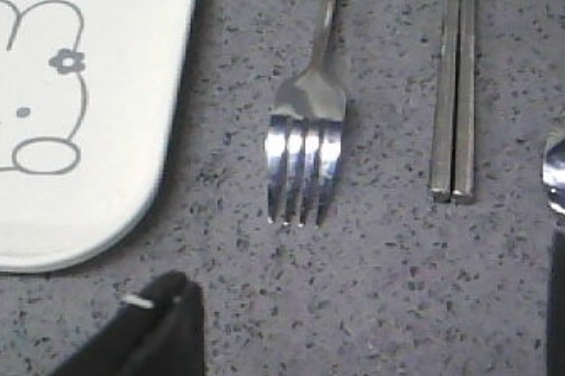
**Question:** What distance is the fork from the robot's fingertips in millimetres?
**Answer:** Roughly 157mm

